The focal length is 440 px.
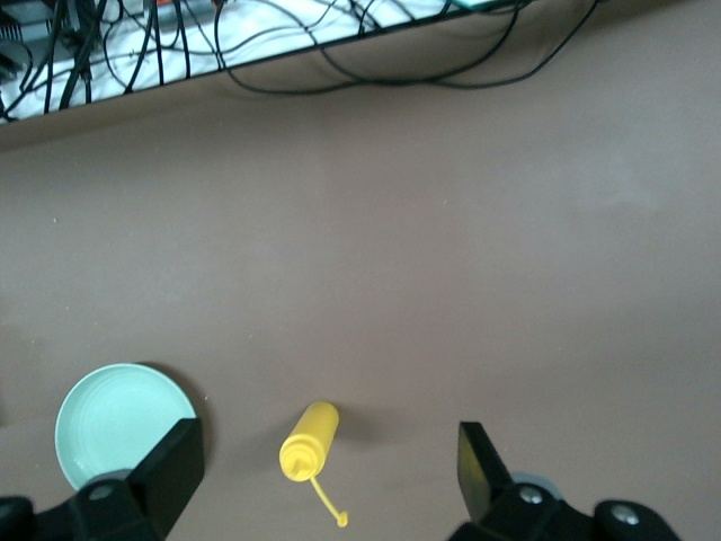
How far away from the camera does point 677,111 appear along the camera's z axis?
566mm

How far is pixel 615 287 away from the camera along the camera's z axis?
0.567 metres

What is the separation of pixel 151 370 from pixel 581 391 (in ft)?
1.862

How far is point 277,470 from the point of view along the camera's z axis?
23.25 inches

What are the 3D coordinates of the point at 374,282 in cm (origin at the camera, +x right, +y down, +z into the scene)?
(1.5, 1.3, 58.5)

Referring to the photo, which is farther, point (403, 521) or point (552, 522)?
point (403, 521)

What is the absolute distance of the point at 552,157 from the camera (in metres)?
0.575

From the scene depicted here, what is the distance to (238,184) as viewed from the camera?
599 millimetres

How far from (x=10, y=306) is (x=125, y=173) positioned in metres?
0.253

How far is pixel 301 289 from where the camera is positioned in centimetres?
59.2

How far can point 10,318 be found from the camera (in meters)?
0.616

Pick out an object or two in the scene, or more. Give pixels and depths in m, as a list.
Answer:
- yellow mustard bottle (309,442): 0.449 m
- empty mint-green plate (107,418): 0.596 m

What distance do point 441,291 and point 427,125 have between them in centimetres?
22.3

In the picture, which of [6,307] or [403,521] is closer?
[403,521]

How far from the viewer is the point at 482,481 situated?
4.62 inches

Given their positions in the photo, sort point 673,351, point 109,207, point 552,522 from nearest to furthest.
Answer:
point 552,522 < point 673,351 < point 109,207

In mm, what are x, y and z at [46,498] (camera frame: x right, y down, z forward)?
(-446, 319, 609)

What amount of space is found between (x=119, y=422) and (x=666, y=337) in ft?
2.428
